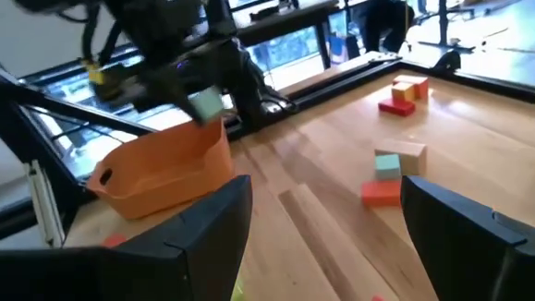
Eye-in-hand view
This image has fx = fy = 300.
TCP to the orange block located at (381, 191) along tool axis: 0.218 metres
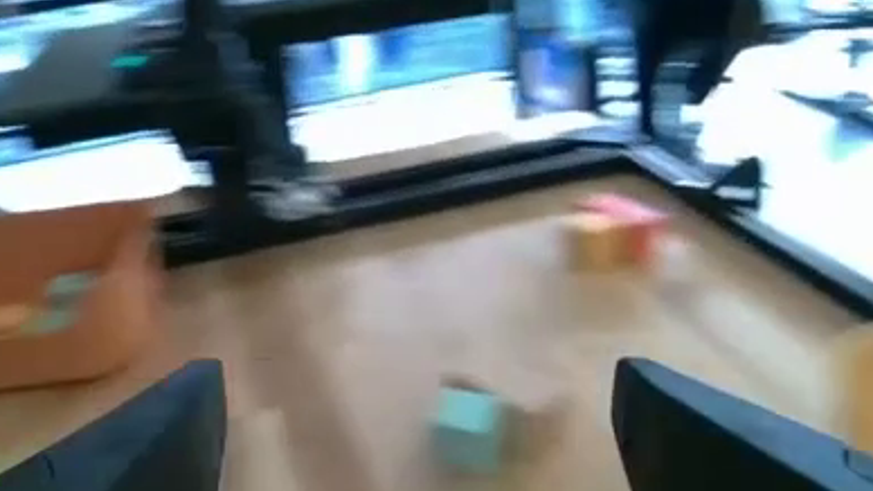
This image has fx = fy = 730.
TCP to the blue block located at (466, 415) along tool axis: 0.232 metres
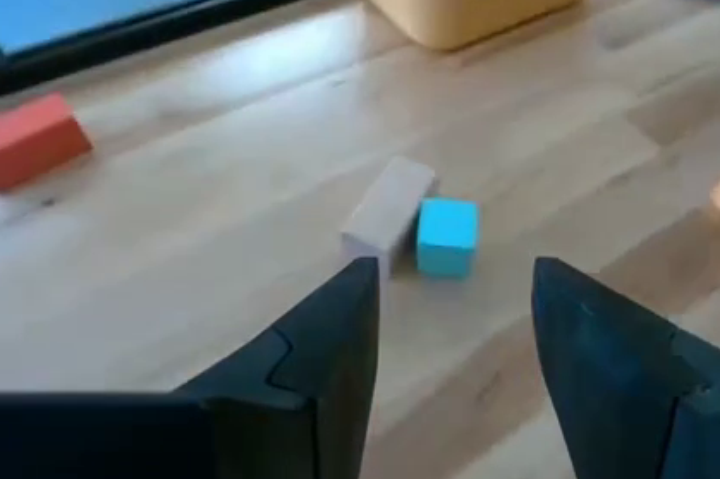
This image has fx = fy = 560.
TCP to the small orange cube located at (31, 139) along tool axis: 0.221 metres
